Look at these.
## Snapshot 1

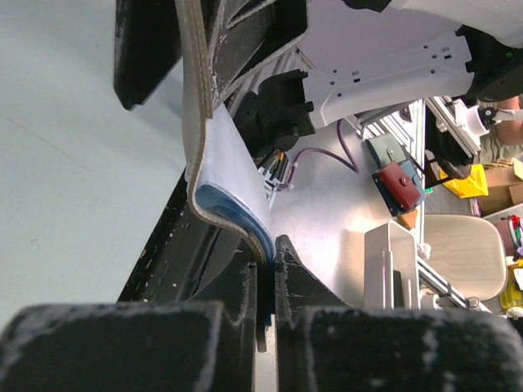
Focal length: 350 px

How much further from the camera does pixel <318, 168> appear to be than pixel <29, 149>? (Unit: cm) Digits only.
30.4
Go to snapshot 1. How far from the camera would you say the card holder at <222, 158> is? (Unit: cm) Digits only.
11.5
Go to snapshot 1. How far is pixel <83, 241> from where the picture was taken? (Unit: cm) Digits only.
37.9
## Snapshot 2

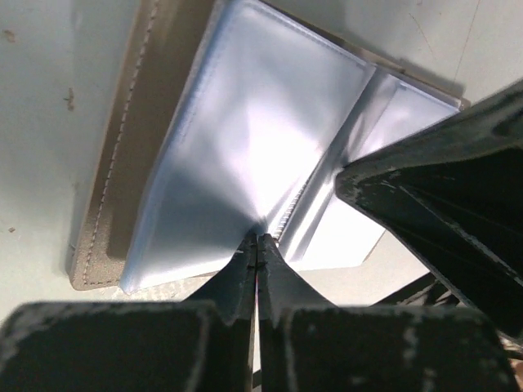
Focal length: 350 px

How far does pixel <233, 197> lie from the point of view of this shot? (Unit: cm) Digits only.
12.0
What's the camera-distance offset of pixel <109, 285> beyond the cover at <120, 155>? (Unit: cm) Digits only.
2.7
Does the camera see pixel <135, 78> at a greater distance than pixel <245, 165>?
No
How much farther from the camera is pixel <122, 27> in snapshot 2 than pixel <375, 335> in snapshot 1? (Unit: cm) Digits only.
5.0
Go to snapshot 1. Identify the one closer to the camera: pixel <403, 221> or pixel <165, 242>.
pixel <165, 242>
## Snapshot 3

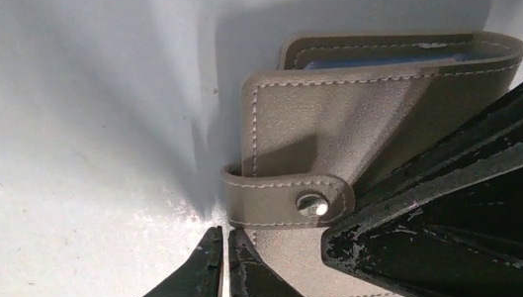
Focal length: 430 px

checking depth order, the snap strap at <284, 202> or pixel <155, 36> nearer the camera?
pixel <155, 36>
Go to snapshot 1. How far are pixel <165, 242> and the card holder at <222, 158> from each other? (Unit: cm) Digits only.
34.5
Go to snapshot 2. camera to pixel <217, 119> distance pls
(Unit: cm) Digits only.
9.8
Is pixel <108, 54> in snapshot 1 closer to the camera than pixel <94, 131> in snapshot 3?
No
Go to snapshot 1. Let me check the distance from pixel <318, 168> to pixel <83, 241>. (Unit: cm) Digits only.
43.4
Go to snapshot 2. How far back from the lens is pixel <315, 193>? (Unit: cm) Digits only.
14.5
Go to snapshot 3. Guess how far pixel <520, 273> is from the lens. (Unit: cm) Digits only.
9.9
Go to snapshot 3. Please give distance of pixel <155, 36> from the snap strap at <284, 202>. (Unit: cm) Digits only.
6.3
